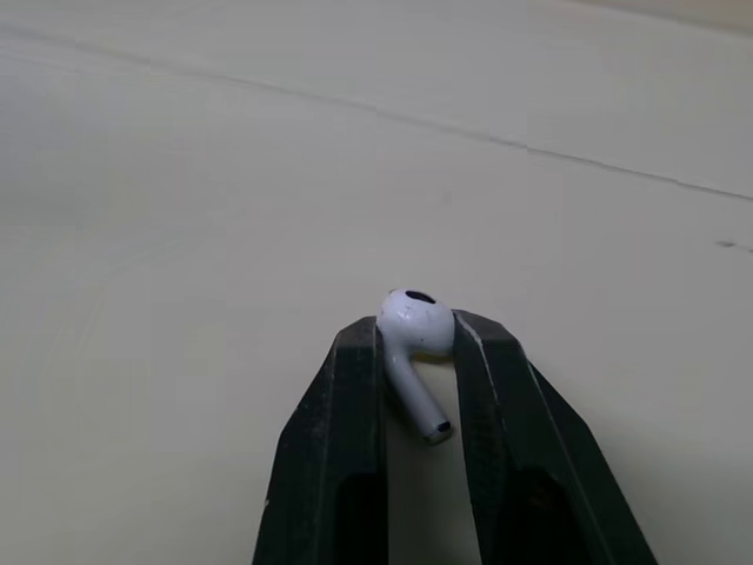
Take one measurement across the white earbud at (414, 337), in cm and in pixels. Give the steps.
Actual size ≈ 2.7 cm
Edge pixels: (412, 422), (416, 290)
Size in pixels = √((416 − 412)² + (422 − 290)²) = 132 px
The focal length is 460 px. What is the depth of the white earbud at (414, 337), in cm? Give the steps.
Distance from the camera = focal length × actual size ÷ size in pixels = 460 × 2.7 ÷ 132 = 9.4 cm
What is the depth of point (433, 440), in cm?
8.9
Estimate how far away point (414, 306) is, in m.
0.10
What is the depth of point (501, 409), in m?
0.07
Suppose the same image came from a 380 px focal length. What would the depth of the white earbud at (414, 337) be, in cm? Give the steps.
Distance from the camera = focal length × actual size ÷ size in pixels = 380 × 2.7 ÷ 132 = 7.8 cm
